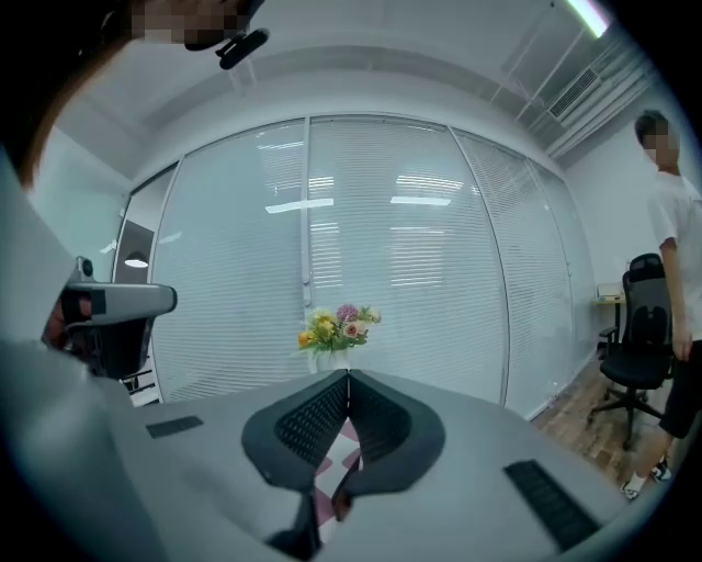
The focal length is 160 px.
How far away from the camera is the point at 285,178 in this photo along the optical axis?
77.4 centimetres

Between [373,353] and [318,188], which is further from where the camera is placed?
[318,188]

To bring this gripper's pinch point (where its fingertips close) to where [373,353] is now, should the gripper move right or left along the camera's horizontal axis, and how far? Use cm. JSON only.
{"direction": "right", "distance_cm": 10.4}

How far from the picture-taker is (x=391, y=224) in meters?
0.761

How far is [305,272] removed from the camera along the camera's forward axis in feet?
2.333

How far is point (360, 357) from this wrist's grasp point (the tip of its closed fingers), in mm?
634

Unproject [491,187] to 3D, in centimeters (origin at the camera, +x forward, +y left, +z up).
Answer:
(81.5, -95.3, 68.8)

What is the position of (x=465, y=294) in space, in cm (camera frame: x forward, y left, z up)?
(73.3, -57.3, -3.1)

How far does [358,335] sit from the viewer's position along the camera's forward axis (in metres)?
0.453

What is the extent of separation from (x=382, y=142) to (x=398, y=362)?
1.263 metres

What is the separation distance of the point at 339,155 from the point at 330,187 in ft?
0.824

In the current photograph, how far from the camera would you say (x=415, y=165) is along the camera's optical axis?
812 mm

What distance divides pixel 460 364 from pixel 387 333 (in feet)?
1.394

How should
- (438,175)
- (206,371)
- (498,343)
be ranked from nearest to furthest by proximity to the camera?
1. (206,371)
2. (498,343)
3. (438,175)

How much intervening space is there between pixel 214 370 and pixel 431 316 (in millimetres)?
1102

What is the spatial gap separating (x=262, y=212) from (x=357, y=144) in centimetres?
69.7

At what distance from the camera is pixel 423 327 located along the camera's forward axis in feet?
2.333

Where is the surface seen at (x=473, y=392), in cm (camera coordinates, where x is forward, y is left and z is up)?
(68.0, -65.4, -55.6)

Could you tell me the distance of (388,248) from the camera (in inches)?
29.40

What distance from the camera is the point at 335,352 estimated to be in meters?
0.502

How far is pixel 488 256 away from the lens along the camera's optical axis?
759 millimetres

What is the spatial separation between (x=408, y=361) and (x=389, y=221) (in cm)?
66.7

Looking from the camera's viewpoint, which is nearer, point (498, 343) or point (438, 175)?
point (498, 343)

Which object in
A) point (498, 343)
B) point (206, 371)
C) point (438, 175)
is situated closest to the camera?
point (206, 371)

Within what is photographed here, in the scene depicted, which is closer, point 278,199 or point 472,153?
point 278,199

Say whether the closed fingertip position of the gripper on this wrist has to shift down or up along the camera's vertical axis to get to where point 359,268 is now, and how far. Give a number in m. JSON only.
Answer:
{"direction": "up", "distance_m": 0.143}

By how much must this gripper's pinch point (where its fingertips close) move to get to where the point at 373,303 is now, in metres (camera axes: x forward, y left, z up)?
(0.611, -0.104, -0.013)
